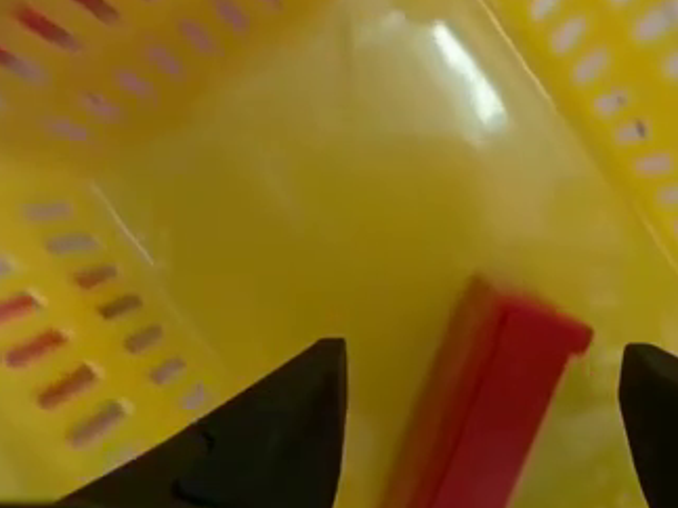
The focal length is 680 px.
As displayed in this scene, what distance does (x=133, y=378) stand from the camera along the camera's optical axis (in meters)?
0.120

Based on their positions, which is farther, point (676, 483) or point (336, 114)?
point (336, 114)

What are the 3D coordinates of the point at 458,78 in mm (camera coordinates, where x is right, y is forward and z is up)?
(24, 131, 34)

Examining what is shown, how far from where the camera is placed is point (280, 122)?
135 millimetres

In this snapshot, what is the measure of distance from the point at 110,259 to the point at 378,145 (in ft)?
0.182

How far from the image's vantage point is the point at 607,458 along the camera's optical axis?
0.136 m

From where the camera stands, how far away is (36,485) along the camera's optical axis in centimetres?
9.2

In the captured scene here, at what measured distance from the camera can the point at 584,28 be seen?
0.361ft

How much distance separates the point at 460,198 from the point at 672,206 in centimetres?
4.0

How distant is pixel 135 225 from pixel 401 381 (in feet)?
0.199

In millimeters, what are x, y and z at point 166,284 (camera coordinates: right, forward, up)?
(-33, 139, -6)

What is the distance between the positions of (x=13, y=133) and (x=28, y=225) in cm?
1.5

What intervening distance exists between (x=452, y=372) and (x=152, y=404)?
52mm

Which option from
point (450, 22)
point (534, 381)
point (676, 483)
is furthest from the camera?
point (450, 22)

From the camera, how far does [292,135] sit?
5.32 inches

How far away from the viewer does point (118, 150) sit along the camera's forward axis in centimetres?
13.2

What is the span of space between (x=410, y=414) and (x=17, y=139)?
0.085 meters

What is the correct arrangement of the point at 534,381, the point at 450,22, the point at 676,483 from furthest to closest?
the point at 450,22 > the point at 534,381 > the point at 676,483

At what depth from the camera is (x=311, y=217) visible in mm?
136

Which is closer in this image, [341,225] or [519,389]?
[519,389]

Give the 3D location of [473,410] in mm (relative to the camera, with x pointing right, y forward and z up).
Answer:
(21, 105, -25)

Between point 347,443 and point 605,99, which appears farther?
point 347,443

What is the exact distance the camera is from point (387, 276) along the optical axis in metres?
0.135
